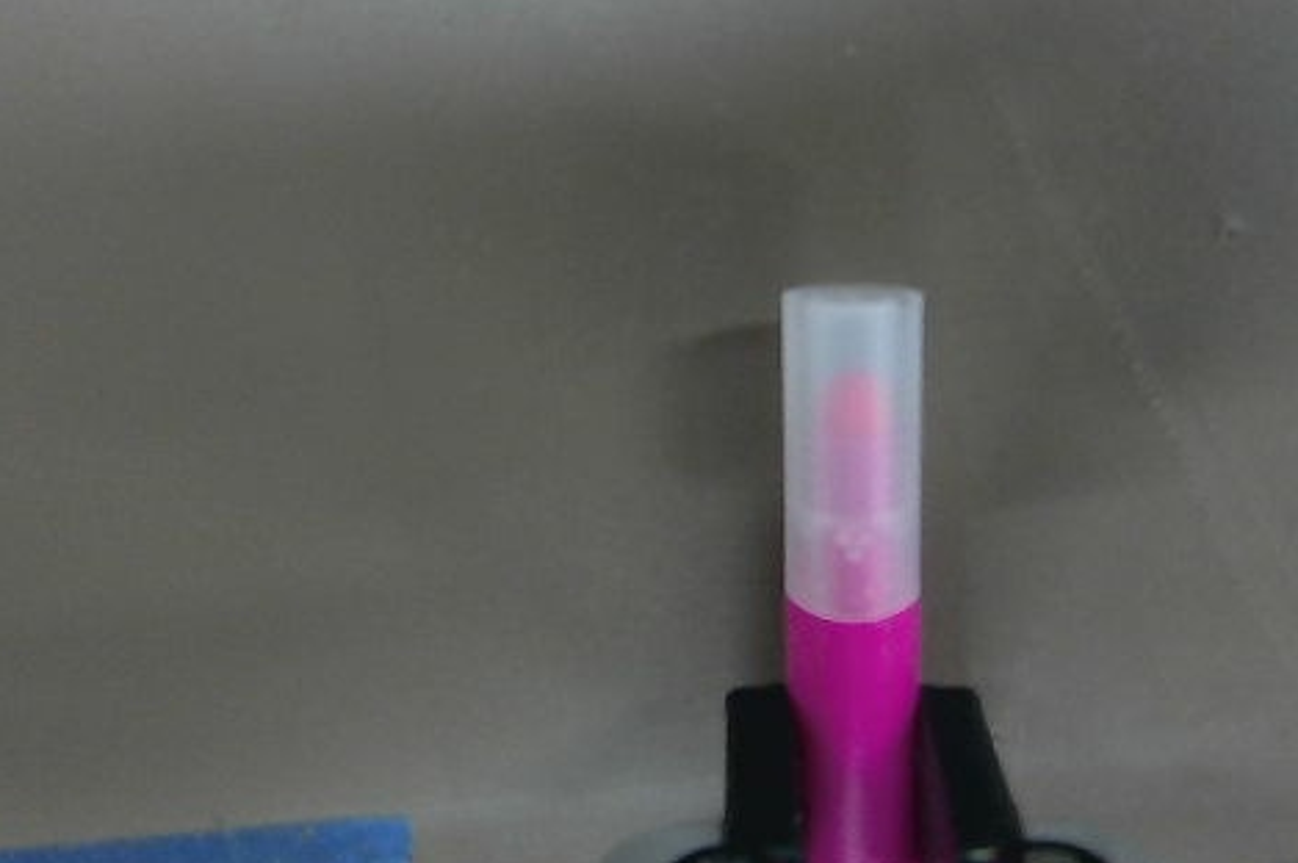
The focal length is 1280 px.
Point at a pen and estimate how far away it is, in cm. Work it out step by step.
Position in the image: (851, 341)
Endpoints: (787, 626), (920, 626)
Size in pixels = 920 - 787 = 133 px
Actual size: about 1.5 cm
Distance from the camera = focal length * actual size / size in pixels = 1280 * 1.5 / 133 = 14.4 cm
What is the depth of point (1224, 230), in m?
0.16
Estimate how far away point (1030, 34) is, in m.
0.16
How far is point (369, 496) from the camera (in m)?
0.17
